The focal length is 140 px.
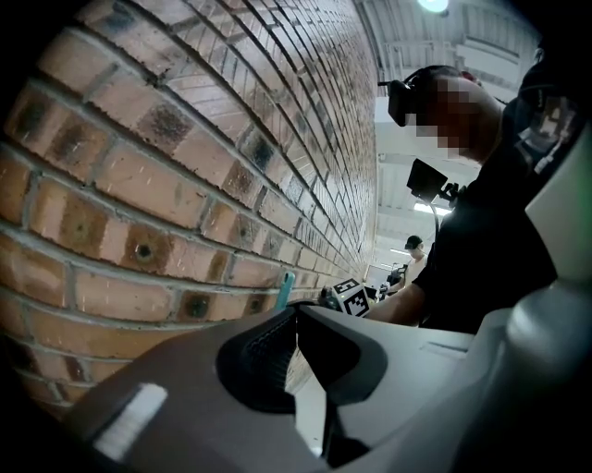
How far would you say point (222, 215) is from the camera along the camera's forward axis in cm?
16.6

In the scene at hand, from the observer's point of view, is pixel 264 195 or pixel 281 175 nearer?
pixel 264 195

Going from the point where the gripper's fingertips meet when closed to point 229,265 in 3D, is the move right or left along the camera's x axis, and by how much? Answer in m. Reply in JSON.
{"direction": "left", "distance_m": 0.103}

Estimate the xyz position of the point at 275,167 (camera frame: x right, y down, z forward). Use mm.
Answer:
(-34, -117, 221)

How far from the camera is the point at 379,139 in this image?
114.8 cm

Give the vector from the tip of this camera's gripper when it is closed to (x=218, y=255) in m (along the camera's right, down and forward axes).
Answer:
(-0.111, -0.028, 0.062)

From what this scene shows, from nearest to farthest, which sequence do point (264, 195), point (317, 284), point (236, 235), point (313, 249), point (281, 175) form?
point (236, 235) → point (264, 195) → point (281, 175) → point (313, 249) → point (317, 284)

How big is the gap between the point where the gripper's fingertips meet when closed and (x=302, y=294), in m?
0.330

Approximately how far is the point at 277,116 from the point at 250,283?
0.951 ft

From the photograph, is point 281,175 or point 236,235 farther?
point 281,175

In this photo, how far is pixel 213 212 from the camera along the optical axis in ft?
0.506

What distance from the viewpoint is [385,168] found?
6.301 feet

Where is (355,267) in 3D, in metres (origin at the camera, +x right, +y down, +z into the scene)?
(0.630, 0.324, 1.373)

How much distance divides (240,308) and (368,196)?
1.354 m

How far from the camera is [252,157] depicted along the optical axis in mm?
179

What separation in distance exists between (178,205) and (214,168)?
0.059 meters

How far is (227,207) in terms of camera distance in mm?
169

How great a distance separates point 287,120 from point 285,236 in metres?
0.224

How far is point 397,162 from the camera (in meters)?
1.527

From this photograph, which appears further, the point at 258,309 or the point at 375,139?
the point at 375,139

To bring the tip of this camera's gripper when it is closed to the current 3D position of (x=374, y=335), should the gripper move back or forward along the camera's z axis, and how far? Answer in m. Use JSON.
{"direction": "back", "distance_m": 0.054}

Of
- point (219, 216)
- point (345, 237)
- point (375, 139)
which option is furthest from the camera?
point (375, 139)

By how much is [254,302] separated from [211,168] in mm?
234

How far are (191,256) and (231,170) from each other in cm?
11.8

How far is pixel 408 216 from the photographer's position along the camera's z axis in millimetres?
2626

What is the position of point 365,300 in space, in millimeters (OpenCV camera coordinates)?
(142, 130, 250)

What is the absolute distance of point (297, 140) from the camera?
24.7 cm
